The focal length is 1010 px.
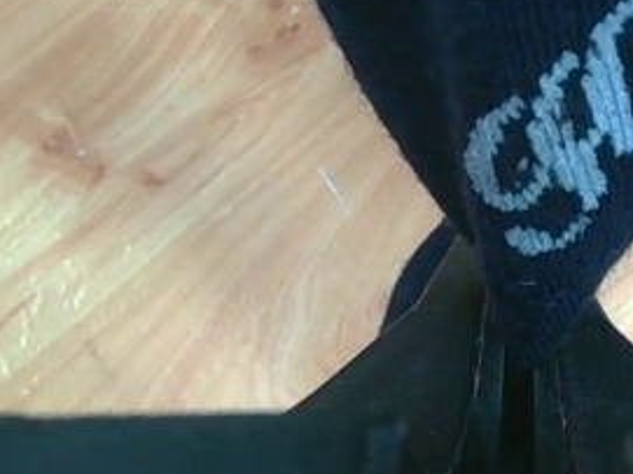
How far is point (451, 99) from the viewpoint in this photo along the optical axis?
85 mm

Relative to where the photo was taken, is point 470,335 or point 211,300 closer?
point 470,335

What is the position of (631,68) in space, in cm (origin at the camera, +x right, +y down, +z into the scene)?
(2.5, -1.3, 7.6)

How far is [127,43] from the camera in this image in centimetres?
38.3

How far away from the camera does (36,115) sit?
0.387 meters

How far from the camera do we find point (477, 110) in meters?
0.082

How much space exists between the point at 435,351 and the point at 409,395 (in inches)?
0.44

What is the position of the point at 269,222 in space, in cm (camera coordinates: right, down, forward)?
(-1.5, -0.6, 38.3)

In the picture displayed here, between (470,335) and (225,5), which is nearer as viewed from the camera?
(470,335)

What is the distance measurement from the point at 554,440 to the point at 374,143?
30.7 centimetres

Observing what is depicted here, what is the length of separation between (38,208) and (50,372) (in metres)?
0.059

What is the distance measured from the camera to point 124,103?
38.5 cm

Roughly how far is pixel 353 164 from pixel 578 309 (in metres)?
0.289

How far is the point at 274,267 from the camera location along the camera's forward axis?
384 mm

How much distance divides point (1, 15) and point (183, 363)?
142 mm

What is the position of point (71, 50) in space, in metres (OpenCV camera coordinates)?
(-0.087, -0.069, 0.385)

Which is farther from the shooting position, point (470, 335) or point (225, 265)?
point (225, 265)

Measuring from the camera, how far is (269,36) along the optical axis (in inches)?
14.90

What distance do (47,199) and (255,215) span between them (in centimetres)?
7.4

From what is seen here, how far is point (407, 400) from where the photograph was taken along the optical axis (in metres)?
0.085

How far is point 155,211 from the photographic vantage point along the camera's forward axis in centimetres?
38.6
